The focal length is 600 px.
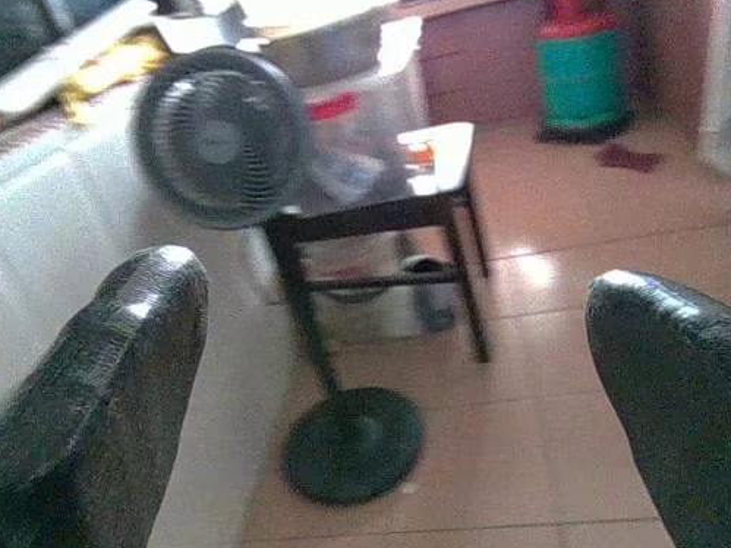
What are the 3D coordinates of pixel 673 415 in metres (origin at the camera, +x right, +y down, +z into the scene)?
(0.041, 0.019, 0.080)

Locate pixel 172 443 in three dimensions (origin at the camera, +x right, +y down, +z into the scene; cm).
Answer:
(-2.8, 2.4, 8.7)

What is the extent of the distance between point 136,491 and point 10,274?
69.8 centimetres

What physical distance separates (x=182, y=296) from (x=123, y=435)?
2.6 cm

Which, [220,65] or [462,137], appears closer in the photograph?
[220,65]

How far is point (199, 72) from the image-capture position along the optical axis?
774 mm

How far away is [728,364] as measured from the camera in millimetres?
69

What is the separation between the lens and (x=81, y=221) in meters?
0.791

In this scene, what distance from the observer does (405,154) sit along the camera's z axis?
3.442 ft

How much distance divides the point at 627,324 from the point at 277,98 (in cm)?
73.9

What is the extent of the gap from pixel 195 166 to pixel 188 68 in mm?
128

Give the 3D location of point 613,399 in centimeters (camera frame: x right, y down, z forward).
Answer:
(4.0, 2.0, 9.8)

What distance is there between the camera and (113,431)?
0.213 ft

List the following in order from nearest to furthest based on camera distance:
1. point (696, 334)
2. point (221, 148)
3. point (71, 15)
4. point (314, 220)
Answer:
point (696, 334)
point (221, 148)
point (71, 15)
point (314, 220)

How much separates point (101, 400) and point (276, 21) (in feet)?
3.524

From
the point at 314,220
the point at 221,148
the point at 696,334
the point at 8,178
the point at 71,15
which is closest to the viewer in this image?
the point at 696,334

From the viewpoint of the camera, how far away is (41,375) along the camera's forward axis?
0.214 ft

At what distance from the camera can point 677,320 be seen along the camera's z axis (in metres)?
0.079

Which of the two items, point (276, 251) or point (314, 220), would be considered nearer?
point (276, 251)

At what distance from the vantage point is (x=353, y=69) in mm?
1054

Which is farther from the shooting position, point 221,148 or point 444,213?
point 444,213

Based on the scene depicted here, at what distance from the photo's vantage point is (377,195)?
1.084m
